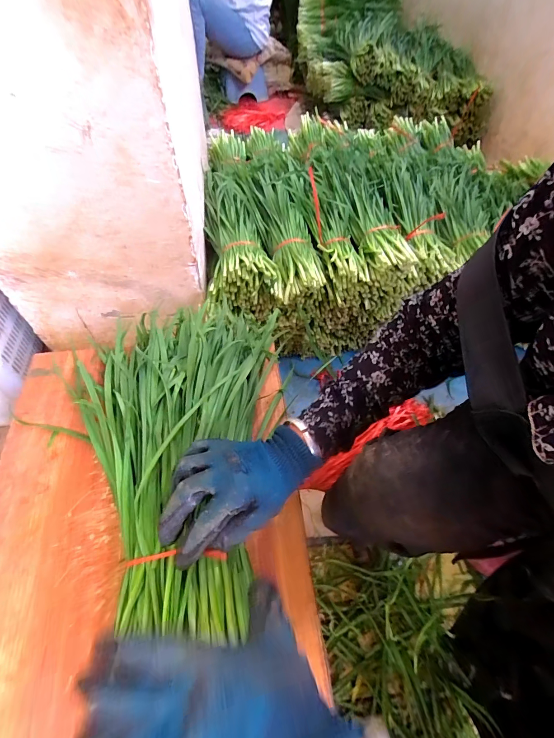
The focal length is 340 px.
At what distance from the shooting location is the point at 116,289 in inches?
27.14

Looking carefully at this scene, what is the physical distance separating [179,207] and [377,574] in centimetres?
73.4

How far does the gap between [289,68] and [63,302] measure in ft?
6.07

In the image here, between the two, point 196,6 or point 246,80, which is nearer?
point 196,6

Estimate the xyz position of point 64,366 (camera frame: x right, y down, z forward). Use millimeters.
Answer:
(-336, -3, 537)

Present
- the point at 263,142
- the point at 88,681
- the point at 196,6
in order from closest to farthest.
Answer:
1. the point at 88,681
2. the point at 263,142
3. the point at 196,6

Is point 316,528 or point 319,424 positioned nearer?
point 319,424

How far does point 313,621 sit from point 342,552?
0.32 metres

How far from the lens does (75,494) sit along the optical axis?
0.43m

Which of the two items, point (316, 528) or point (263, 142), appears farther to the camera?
point (263, 142)

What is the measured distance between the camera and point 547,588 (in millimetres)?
379

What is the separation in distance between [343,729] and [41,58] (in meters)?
0.66

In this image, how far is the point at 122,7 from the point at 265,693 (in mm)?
616

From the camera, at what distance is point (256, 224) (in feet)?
2.58

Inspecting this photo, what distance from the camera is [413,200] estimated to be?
846 mm

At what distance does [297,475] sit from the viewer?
341 mm

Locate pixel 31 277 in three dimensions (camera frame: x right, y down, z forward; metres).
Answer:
(-0.464, -0.174, 0.641)

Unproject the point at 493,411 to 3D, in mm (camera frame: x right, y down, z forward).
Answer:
(187, 37, 293)

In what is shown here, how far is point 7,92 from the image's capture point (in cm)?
40.6

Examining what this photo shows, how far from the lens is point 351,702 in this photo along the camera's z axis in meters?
0.55

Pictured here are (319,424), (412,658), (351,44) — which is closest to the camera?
(319,424)

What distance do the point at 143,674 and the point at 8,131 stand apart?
0.61 metres

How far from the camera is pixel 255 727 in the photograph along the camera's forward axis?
19.2 centimetres
